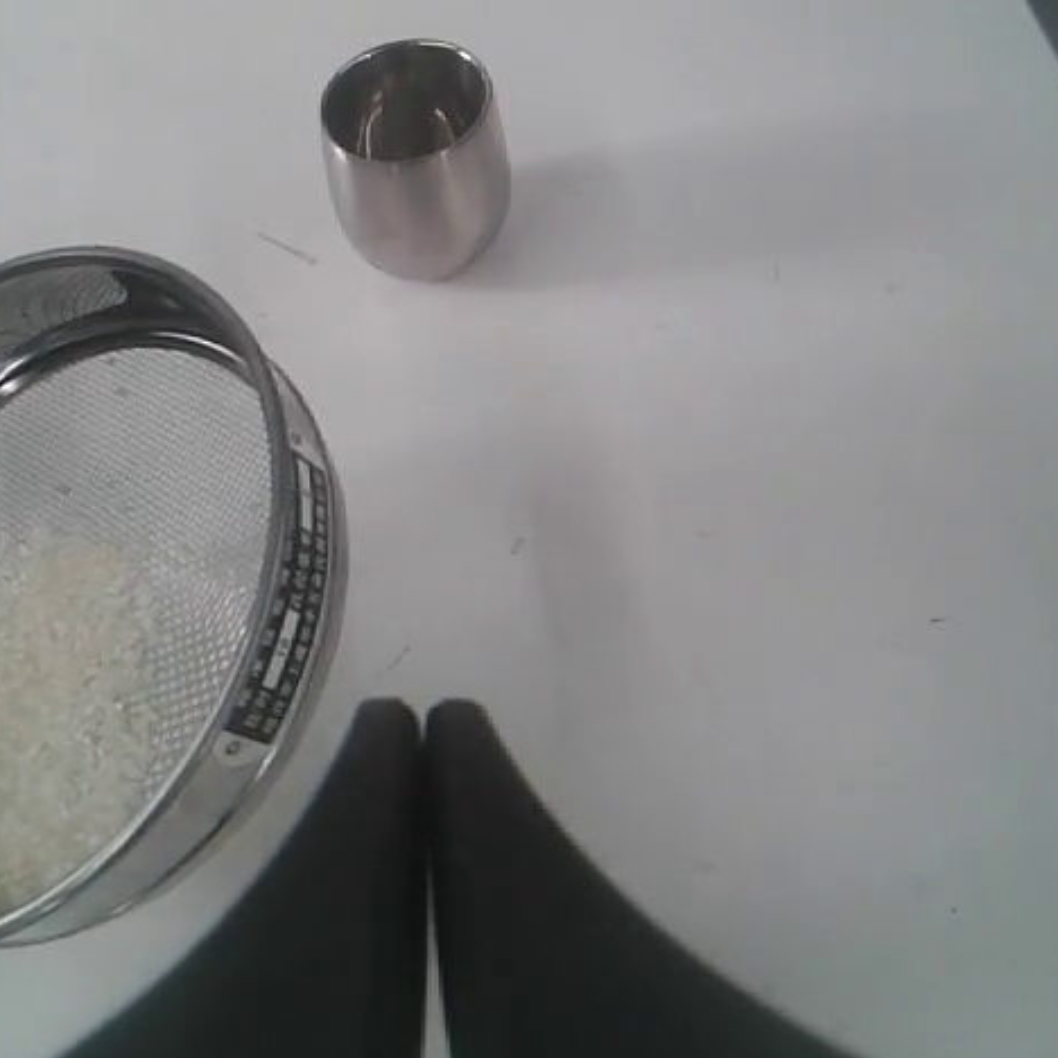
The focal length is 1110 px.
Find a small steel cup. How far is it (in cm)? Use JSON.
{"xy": [405, 197], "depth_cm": 42.9}
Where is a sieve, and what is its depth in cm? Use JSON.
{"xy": [114, 417], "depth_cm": 32.1}
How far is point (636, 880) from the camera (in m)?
0.350
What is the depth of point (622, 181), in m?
0.490
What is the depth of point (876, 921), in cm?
33.6
